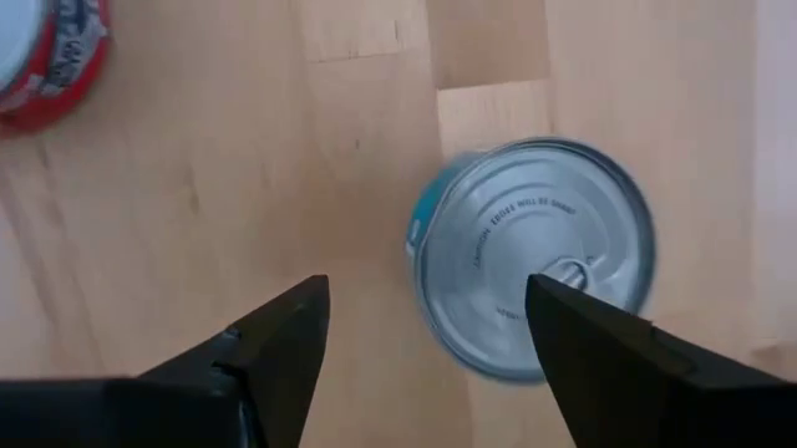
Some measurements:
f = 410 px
Distance from the claw tips to the red-label tin at (x=47, y=88) is estimated at 5.2 in.
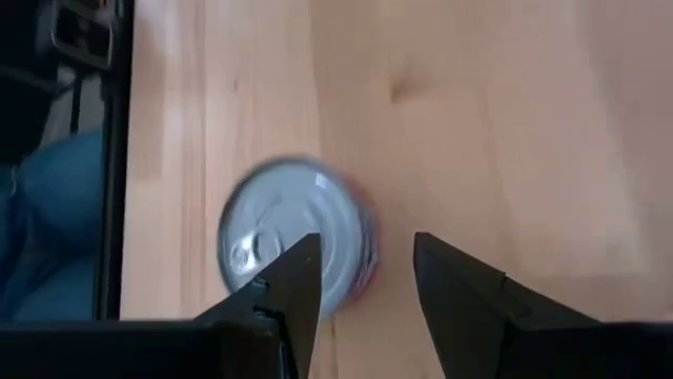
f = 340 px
Distance from the claw tips to the silver-rimmed can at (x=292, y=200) is estimated at 3.0 in.
